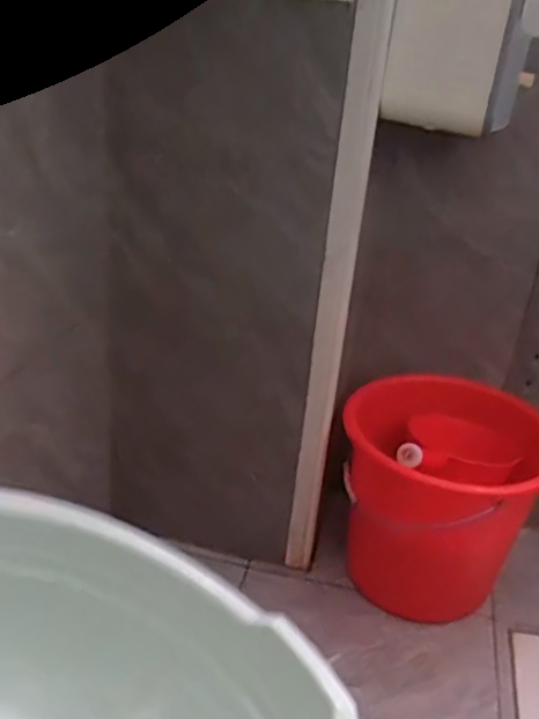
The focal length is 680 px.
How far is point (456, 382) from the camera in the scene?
1082mm

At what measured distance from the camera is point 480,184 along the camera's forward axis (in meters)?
1.074

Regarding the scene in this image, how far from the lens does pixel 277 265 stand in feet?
3.005

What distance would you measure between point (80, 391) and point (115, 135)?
1.120 feet

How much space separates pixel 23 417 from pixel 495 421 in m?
0.688

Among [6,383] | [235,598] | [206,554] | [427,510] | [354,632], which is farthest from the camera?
[206,554]

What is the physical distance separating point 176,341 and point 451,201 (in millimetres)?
492

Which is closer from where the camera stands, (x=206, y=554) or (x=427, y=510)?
(x=427, y=510)

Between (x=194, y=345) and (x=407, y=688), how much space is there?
0.575 m

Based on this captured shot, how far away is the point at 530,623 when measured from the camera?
3.355ft

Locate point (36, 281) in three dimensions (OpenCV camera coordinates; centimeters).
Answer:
(-26.4, -8.7, 81.1)

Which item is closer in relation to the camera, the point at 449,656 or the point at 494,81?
the point at 494,81

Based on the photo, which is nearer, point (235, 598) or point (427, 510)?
point (235, 598)

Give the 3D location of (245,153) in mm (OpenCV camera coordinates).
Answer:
(-28, -259, 889)

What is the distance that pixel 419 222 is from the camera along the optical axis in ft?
3.721

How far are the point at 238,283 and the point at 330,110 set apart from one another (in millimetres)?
250

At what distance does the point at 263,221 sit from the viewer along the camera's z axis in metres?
0.904

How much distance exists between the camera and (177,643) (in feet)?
1.791

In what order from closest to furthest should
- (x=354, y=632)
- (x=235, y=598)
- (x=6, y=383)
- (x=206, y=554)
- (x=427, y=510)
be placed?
(x=235, y=598) → (x=6, y=383) → (x=427, y=510) → (x=354, y=632) → (x=206, y=554)

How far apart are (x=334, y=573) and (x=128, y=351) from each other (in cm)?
51.7

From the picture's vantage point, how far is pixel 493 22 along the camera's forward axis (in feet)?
2.503

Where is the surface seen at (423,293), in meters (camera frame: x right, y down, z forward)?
(0.265, -0.113, 1.165)

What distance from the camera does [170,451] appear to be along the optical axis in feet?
3.656
